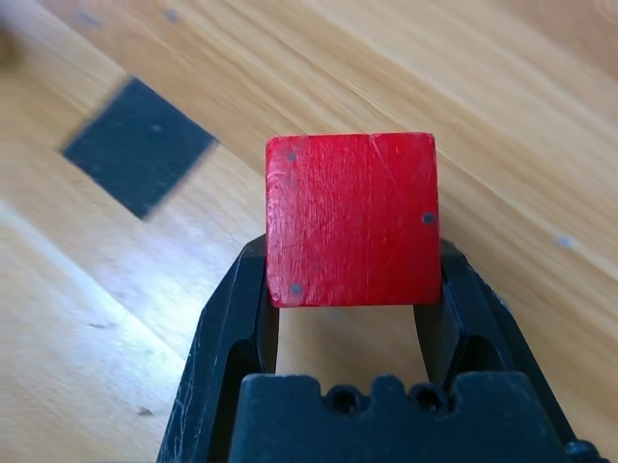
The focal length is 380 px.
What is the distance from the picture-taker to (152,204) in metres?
0.167

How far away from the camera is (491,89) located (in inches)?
7.03

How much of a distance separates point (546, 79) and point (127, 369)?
22.8 centimetres

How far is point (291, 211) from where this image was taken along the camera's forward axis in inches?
3.65

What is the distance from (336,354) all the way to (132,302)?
0.087 metres

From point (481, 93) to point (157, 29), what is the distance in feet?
0.519

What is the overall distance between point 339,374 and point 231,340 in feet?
0.288

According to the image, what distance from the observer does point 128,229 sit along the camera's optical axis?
165 mm

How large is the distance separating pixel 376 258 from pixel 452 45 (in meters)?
0.144

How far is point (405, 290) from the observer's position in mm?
91

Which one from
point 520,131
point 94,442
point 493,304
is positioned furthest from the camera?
point 520,131

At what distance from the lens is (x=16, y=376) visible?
15.2 centimetres

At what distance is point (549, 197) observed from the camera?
0.168m

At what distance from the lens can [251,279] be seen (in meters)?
0.094

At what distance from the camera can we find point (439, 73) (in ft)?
0.591

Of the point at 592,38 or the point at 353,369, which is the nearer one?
the point at 353,369

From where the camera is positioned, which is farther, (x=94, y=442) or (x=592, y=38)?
(x=592, y=38)

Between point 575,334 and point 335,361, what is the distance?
0.100m

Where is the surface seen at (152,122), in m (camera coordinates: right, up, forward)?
(-0.069, 0.049, 0.175)

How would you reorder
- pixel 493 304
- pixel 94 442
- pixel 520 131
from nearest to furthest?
pixel 493 304 → pixel 94 442 → pixel 520 131

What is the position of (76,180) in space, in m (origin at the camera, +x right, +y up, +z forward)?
(-0.100, 0.022, 0.169)

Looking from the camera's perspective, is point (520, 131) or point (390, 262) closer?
point (390, 262)

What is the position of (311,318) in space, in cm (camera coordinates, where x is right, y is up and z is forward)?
(0.4, -3.7, 15.7)
